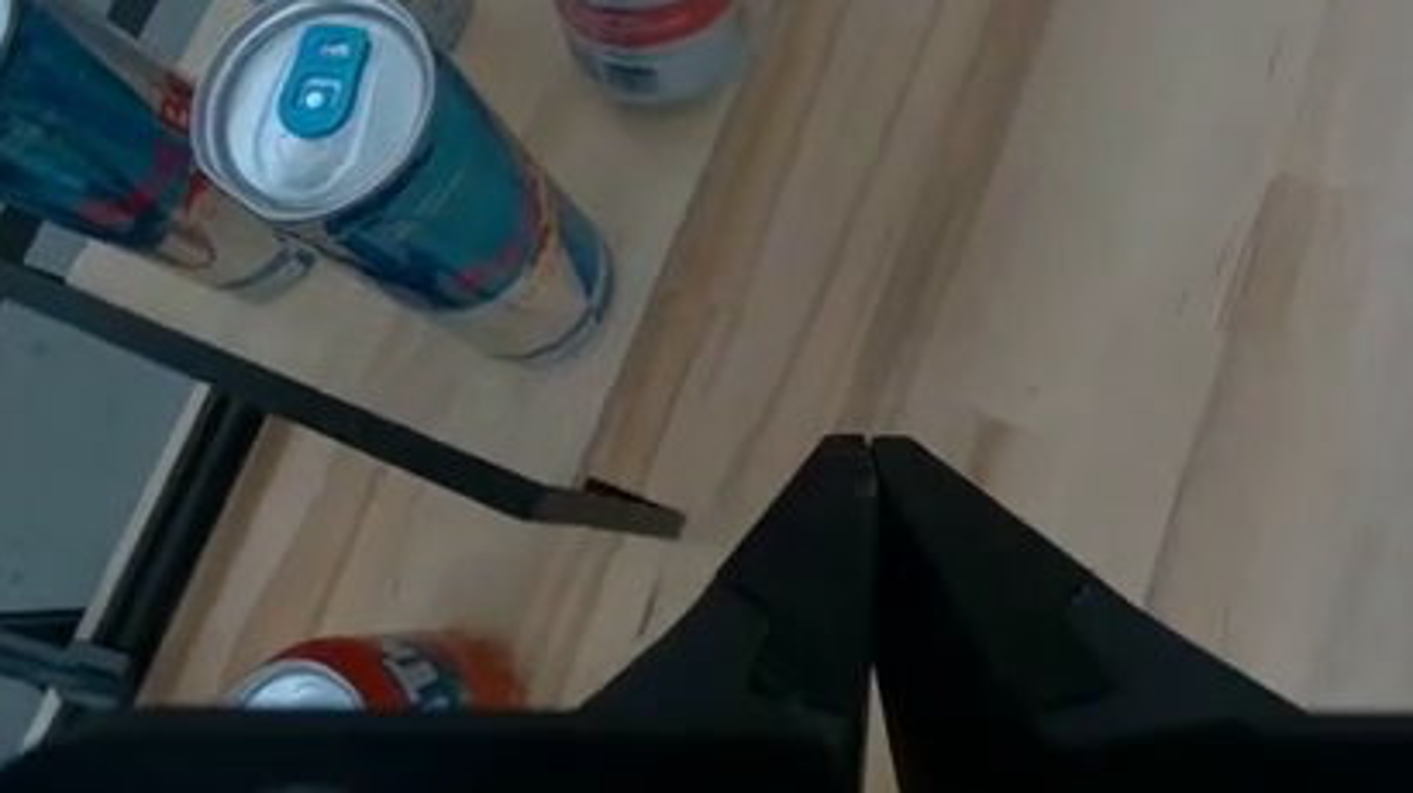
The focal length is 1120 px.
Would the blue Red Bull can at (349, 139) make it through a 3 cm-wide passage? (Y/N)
N

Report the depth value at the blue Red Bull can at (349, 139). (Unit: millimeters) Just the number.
219

